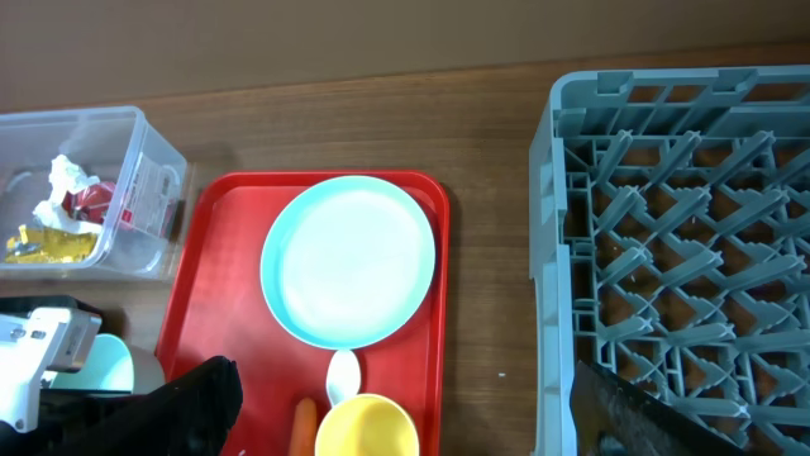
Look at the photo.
Q1. Suppose a toy car drives from the red tray at [220, 322] straight to the photo's left side. Does it have to cross the middle of the photo? Format: JSON
A1. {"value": "no"}

Q2. The red tray at [220, 322] lands on which side, right or left, if the image is flipped top-to-bottom? Format: JSON
A2. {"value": "left"}

